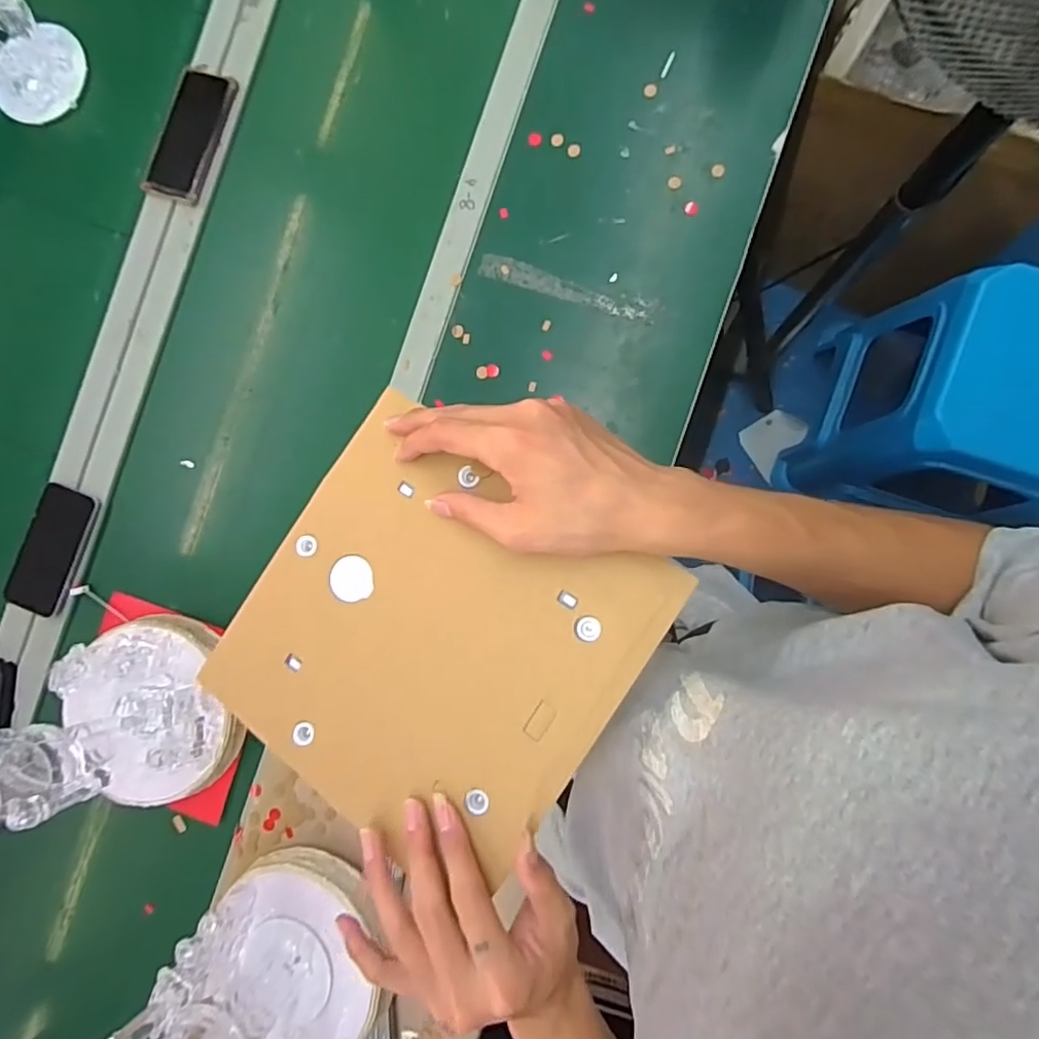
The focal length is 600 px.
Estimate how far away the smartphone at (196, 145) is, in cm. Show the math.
Edges: (215, 75), (169, 197)
Actual span across the line of sight ≈ 16.3 cm
Apparent span = √((215 - 169)² + (197 - 75)²) = 130 px
Distance = focal length · actual span / apparent span = 600 · 16.3 / 130 = 75.2 cm
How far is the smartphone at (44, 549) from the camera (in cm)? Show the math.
Edges: (73, 489), (27, 611)
Actual span across the line of sight ≈ 16.0 cm
Apparent span = √((73 - 27)² + (611 - 489)²) = 130 px
Distance = focal length · actual span / apparent span = 600 · 16.0 / 130 = 73.8 cm
